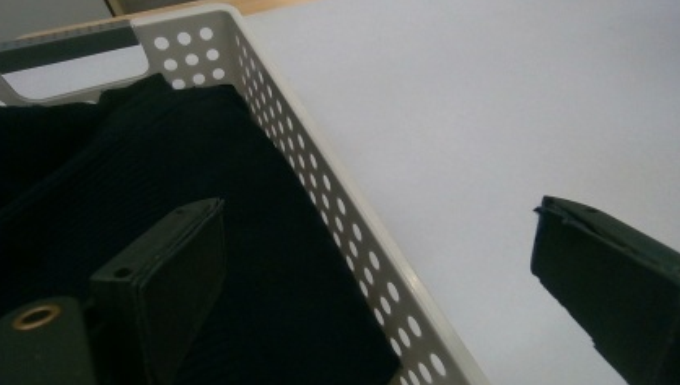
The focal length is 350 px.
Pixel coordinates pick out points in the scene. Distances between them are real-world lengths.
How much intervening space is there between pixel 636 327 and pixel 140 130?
9.16 inches

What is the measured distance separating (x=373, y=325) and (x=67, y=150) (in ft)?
0.673

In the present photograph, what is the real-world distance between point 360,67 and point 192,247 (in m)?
0.297

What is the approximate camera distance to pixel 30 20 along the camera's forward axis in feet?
3.529

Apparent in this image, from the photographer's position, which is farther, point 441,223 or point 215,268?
point 441,223

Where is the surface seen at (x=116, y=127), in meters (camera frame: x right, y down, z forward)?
(-0.132, -0.039, 0.208)

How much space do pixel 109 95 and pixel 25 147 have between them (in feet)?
0.197

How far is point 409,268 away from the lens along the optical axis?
0.431 feet

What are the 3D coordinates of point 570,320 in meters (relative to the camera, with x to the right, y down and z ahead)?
(0.135, 0.076, 0.206)

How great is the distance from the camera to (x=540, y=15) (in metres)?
0.405

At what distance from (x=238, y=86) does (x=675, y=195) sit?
340mm

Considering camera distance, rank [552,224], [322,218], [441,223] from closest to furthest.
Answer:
[552,224] → [322,218] → [441,223]

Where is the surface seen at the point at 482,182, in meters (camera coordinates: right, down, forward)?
(0.106, -0.007, 0.262)

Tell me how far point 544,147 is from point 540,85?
0.082 meters

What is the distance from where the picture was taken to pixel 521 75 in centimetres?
33.8

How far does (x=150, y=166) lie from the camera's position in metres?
0.204

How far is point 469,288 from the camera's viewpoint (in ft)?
0.707

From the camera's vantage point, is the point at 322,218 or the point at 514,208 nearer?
the point at 322,218

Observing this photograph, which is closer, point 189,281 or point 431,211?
point 189,281

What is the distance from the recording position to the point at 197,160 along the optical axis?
21.2 cm

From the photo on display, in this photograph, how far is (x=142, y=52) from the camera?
0.341 m

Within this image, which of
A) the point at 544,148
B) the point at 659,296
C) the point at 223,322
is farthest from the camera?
the point at 544,148

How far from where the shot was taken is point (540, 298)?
0.213 meters
